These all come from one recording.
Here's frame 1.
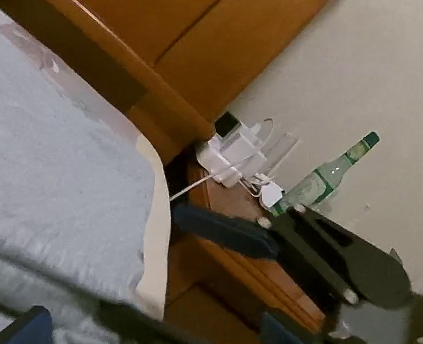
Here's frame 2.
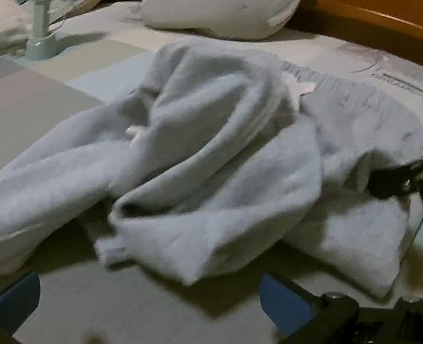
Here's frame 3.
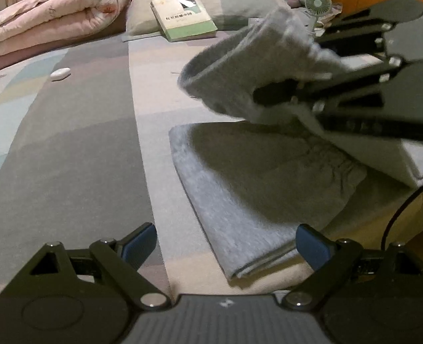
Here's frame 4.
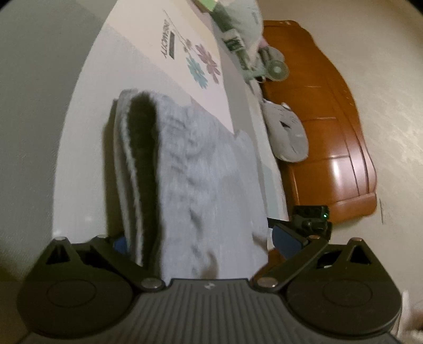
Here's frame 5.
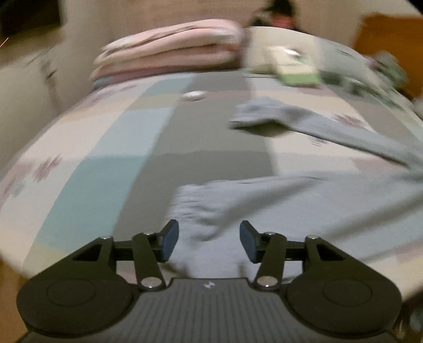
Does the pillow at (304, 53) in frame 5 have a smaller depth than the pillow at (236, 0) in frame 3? yes
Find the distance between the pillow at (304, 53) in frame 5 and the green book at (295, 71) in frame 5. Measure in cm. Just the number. 13
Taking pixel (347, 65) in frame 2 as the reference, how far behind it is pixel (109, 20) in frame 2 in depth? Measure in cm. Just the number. 25
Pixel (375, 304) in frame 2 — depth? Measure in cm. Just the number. 19
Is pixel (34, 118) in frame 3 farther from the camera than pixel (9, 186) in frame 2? yes
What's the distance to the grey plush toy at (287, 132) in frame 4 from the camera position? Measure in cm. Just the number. 98
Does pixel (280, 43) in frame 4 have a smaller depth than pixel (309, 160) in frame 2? no
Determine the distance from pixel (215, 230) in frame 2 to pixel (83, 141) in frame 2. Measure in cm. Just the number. 13
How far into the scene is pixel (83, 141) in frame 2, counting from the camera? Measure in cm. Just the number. 24
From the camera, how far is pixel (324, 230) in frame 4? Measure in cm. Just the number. 35
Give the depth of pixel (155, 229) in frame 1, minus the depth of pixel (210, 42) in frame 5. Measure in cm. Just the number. -38
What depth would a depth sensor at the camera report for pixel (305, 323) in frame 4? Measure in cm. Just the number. 4
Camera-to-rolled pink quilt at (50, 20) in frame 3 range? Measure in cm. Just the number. 69
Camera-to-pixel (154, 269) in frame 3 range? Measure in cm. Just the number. 19
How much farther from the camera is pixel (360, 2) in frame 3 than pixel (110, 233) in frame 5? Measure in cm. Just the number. 62
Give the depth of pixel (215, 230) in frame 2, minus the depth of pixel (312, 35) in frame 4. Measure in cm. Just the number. -109
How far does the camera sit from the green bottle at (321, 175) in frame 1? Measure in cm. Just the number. 68
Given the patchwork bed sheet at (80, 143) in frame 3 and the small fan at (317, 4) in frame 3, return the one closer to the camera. patchwork bed sheet
